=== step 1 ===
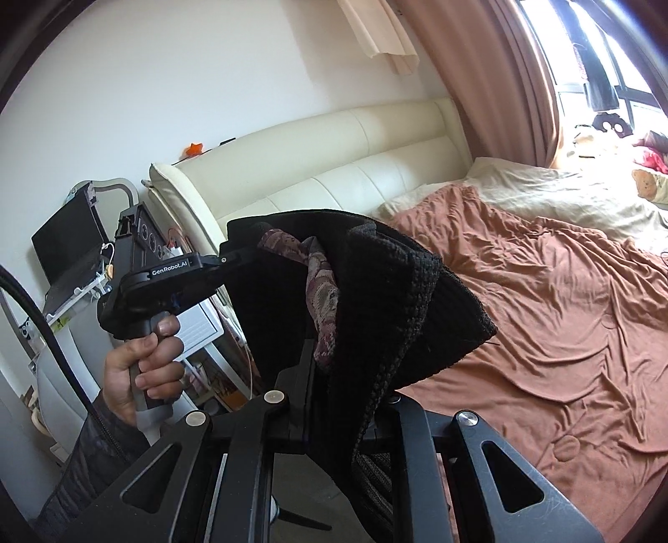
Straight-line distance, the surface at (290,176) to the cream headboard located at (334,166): 24 cm.
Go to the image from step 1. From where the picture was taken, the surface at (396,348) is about 6 cm away.
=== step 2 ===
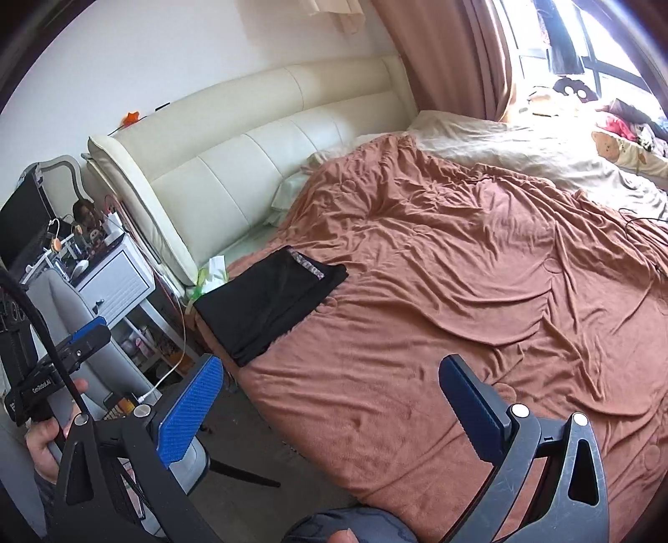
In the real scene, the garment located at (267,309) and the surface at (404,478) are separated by 47 cm, point to point.
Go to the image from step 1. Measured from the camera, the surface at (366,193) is 121 cm away.
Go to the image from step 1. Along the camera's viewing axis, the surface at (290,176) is 106 cm out.
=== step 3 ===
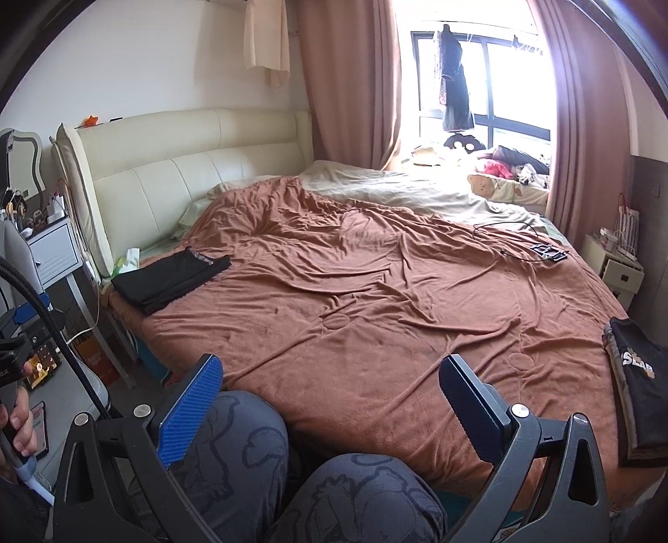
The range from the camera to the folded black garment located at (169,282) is 67 cm.
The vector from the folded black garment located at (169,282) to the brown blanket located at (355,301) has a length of 53 cm.
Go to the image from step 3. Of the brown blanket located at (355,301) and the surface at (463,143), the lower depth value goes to the brown blanket located at (355,301).
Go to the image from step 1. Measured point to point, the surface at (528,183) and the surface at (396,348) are 135 cm apart.
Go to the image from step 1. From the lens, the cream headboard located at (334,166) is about 117 cm away.
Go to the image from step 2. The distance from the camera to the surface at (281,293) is 66 cm.
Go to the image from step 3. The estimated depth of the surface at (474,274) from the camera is 71 cm.
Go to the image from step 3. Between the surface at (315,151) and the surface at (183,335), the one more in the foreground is the surface at (183,335).
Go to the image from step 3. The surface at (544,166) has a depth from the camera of 136 cm.
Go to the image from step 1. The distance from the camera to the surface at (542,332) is 45 cm.
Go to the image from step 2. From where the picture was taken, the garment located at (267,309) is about 62 cm away.
